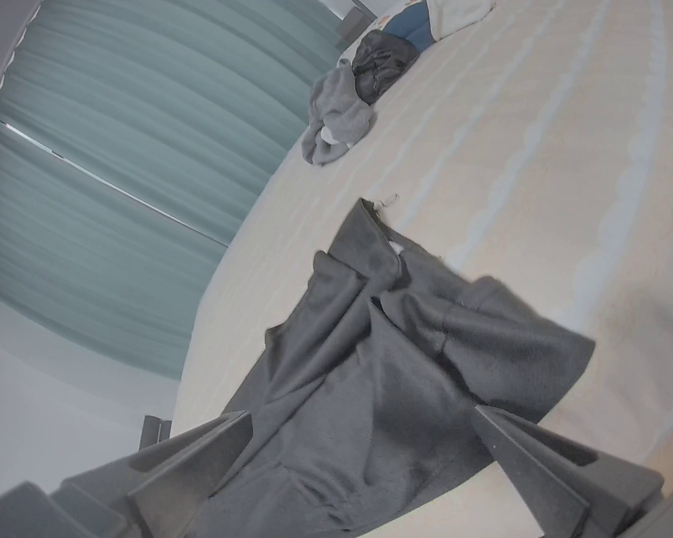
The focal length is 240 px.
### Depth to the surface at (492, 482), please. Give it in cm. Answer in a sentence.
The surface at (492, 482) is at a depth of 6.6 cm.

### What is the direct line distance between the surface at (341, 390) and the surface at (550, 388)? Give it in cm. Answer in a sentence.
The 3D distance between the surface at (341, 390) and the surface at (550, 388) comes to 12.5 cm.

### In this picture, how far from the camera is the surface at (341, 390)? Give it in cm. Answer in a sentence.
Along the camera's viewing axis, the surface at (341, 390) is 15.3 cm out.

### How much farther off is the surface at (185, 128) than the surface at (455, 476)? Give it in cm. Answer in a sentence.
The front-to-back separation from the surface at (455, 476) back to the surface at (185, 128) is 125.0 cm.

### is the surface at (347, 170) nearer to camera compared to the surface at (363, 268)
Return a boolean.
False

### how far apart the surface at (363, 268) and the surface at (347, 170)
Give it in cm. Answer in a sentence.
A straight line from the surface at (363, 268) to the surface at (347, 170) would be 22.6 cm long.

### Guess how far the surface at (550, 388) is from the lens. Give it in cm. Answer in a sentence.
The camera is separated from the surface at (550, 388) by 6.5 cm.

